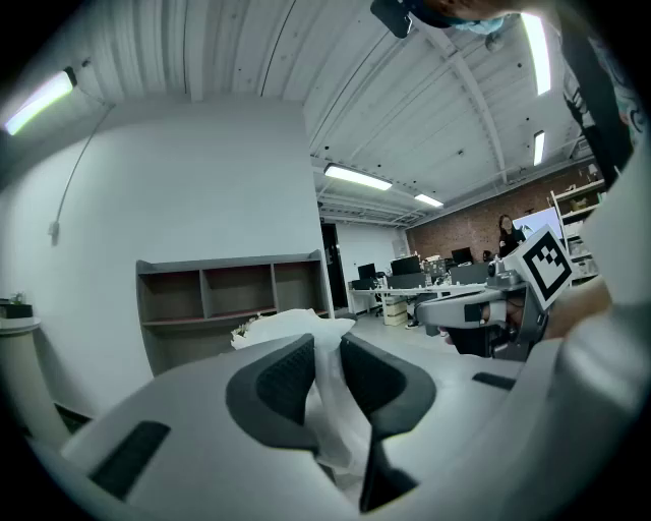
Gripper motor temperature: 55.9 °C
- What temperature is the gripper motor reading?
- The gripper motor is reading 55.9 °C.
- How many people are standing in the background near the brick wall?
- One
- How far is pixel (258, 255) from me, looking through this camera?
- 0.8 meters
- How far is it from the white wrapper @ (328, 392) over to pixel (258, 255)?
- 0.8 meters
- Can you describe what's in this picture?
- A wide fisheye view of an office-like room shows black gripper fingers holding something white and crumpled, with a grey shelf unit, desks with monitors and a person in the background.
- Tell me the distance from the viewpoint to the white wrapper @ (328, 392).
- 0.1 meters
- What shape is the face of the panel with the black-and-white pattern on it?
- Square
